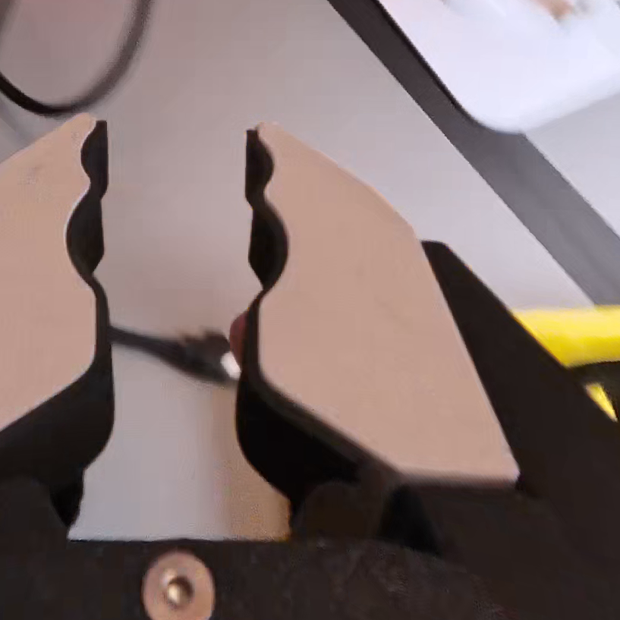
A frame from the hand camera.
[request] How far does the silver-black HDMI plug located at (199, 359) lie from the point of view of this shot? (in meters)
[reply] The distance from the camera to the silver-black HDMI plug located at (199, 359) is 0.308 m.
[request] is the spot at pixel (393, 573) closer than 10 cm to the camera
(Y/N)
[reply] Y
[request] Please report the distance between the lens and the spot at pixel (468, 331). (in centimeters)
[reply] Seen from the camera, the spot at pixel (468, 331) lies at a depth of 8.7 cm.
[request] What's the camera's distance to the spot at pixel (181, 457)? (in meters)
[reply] Along the camera's viewing axis, the spot at pixel (181, 457) is 0.298 m out.
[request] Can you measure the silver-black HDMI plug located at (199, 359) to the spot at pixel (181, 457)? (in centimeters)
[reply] The estimated distance from the spot at pixel (181, 457) to the silver-black HDMI plug located at (199, 359) is 4.4 cm.
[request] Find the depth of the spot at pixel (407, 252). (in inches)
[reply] The spot at pixel (407, 252) sits 3.8 in from the camera.
